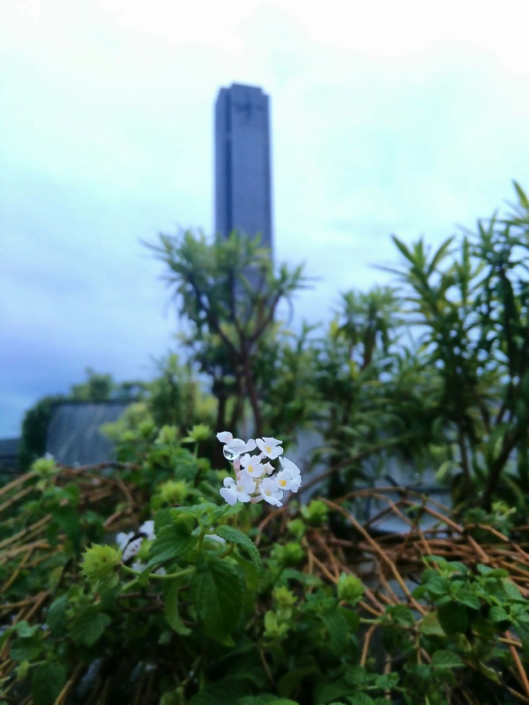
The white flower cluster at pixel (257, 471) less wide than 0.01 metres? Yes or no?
No

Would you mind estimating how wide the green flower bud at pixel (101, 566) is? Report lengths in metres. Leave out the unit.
0.016

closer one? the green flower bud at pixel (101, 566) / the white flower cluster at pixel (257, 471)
white flower cluster

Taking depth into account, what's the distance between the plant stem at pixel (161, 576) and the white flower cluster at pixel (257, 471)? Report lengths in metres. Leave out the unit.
0.066

